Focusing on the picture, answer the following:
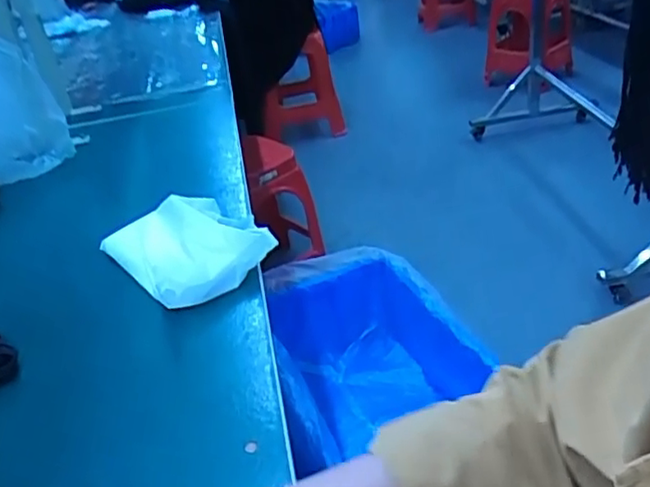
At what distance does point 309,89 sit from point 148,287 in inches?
80.89

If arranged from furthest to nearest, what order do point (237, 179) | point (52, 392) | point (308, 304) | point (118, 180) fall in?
point (308, 304), point (118, 180), point (237, 179), point (52, 392)

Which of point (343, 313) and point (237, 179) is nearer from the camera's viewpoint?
point (237, 179)

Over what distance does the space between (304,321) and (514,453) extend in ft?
3.92

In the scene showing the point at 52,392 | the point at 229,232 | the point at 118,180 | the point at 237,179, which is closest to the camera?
the point at 52,392

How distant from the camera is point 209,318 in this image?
638mm

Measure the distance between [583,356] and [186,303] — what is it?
1.308ft

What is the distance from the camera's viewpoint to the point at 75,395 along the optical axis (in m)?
0.62

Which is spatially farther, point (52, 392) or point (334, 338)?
point (334, 338)

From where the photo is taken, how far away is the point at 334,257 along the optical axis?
1.57 meters

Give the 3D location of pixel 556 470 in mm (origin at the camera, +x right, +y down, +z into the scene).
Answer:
(130, 127, 348)

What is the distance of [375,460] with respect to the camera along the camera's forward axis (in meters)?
0.35

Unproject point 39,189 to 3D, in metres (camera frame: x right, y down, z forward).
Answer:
(-0.435, -0.082, 0.947)

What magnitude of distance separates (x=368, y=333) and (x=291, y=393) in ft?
1.55

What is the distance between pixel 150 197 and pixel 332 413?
703mm

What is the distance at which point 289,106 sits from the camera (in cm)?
265.3

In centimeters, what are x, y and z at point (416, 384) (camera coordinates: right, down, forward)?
(23.3, 35.8, 158.2)

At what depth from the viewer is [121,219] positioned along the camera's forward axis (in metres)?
0.97

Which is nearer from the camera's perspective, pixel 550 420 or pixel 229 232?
pixel 550 420

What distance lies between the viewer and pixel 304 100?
2.63 meters

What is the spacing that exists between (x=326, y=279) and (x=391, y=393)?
33.4cm

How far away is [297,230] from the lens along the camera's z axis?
6.512 feet

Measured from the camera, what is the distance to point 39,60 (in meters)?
1.12
